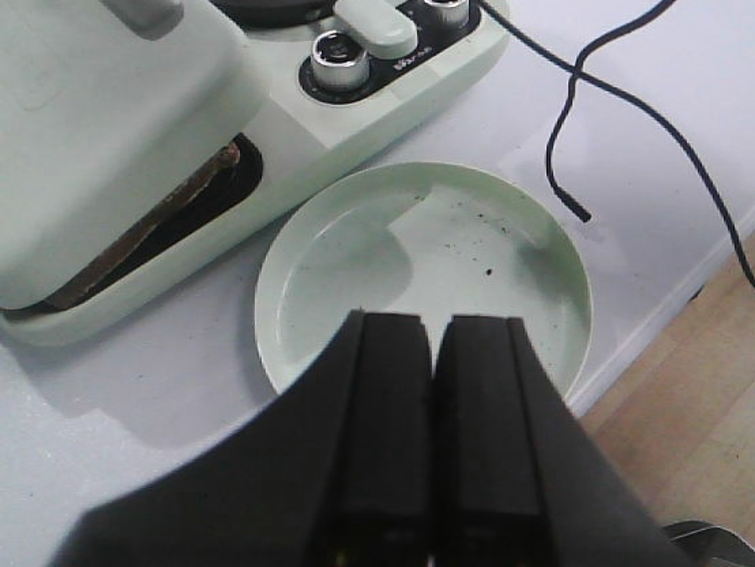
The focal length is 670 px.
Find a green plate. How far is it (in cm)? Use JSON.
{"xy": [434, 241], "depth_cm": 40.4}
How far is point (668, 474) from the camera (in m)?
1.082
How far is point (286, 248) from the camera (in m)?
0.385
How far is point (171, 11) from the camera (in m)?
0.307
